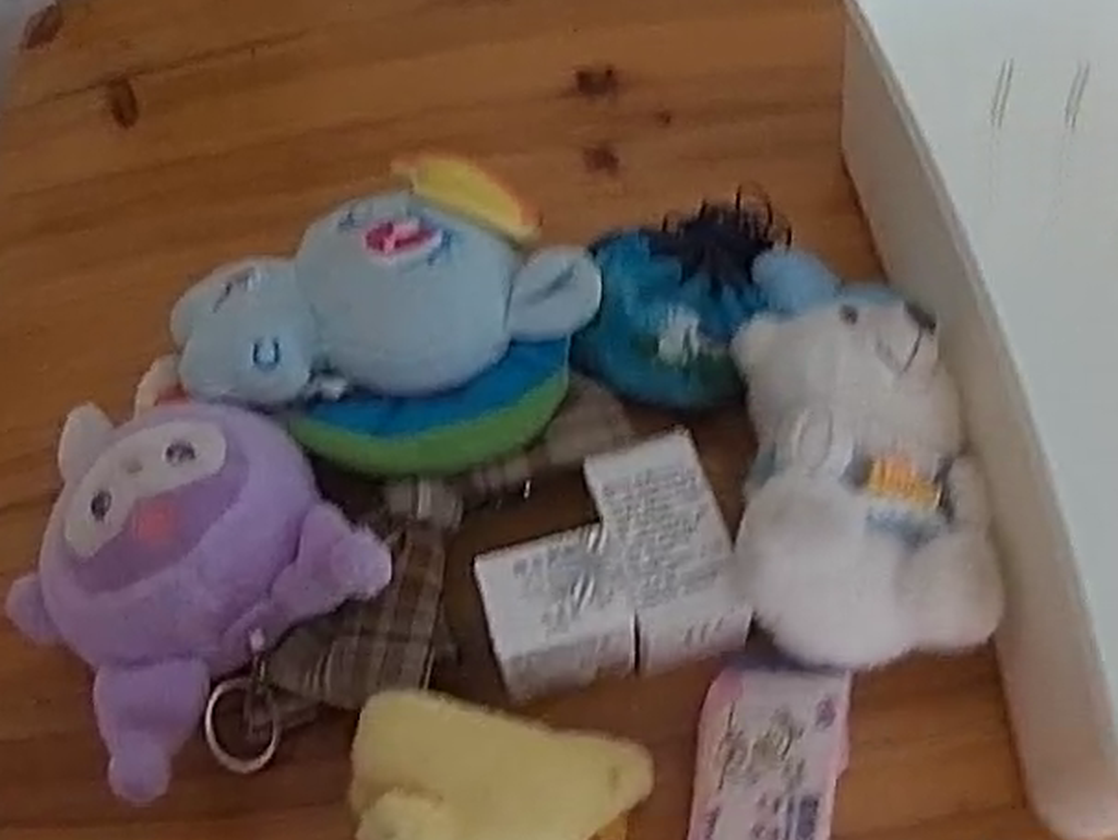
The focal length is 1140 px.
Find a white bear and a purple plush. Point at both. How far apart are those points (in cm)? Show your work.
White bear: at (856, 488), depth: about 29.5 cm
Purple plush: at (172, 543), depth: about 30.6 cm
Difference in the image plane: about 18.6 cm
Depth difference = 30.6 - 29.5 = 1.1 cm
Distance = sqrt(difference in the image plane^2 + depth difference^2) = sqrt(18.6^2 + 1.1^2) = 18.6 cm
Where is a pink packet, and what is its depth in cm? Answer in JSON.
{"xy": [764, 804], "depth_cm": 29.3}
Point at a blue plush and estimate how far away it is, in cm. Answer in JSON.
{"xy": [395, 314], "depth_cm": 33.0}
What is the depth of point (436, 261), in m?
0.330
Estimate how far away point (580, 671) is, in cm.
33.2
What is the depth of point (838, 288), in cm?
35.2
